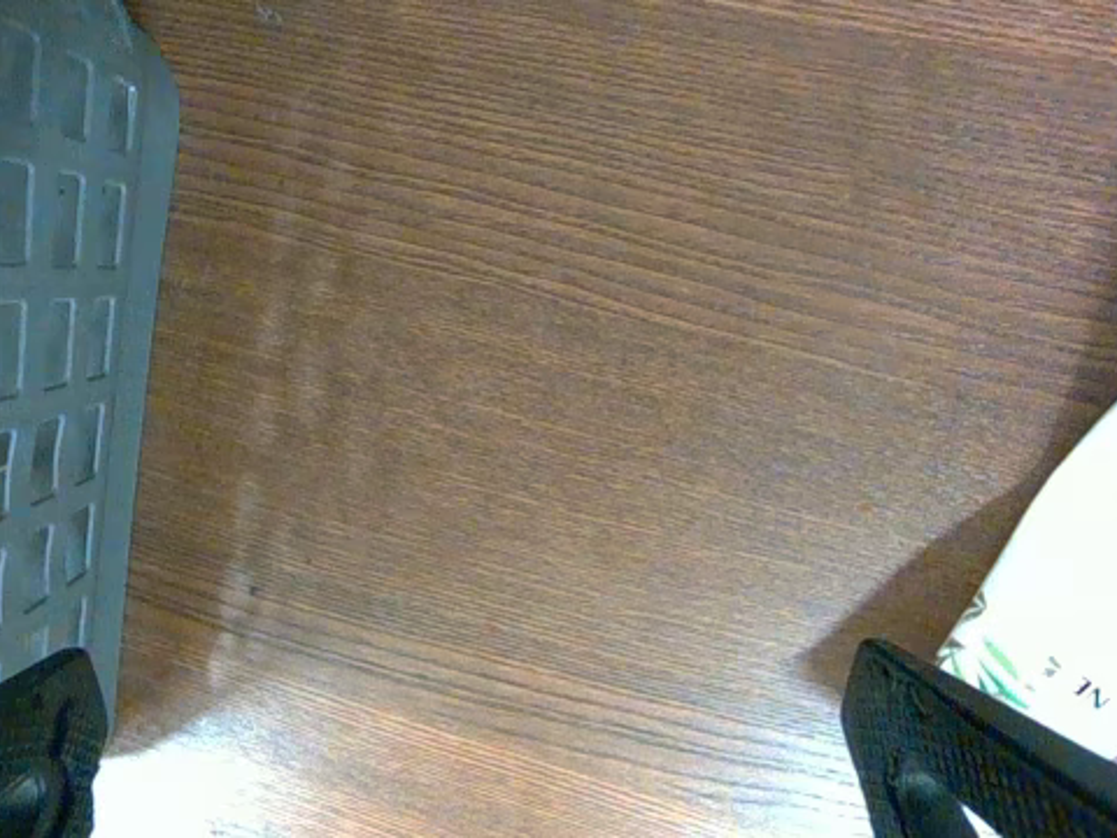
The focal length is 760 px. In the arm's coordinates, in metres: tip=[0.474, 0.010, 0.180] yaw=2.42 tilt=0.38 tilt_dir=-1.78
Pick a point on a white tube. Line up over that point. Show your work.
White tube: at (1085, 641)
Where the gripper would land: (575, 447)
Offset right in the picture ~ 0.176 m
Offset up in the picture ~ -0.059 m
Picture right, in the arm's axes = (cos(yaw), sin(yaw)) = (cos(2.42), sin(2.42)) = (-0.751, 0.661)
Picture up, in the arm's axes = (-sin(yaw), cos(yaw)) = (-0.661, -0.751)
Move = offset right * picture right + offset up * picture up = 0.176 * (-0.751, 0.661) + (-0.059) * (-0.661, -0.751) = (-0.093, 0.161) m
Goal = tip + move = (0.474, 0.010) + (-0.093, 0.161) = (0.381, 0.171) m
Length of the move = sqrt((-0.093)**2 + 0.161**2) = 0.186 m
Lined up already (within 0.02 m)? 0.186 >= 0.02, so no
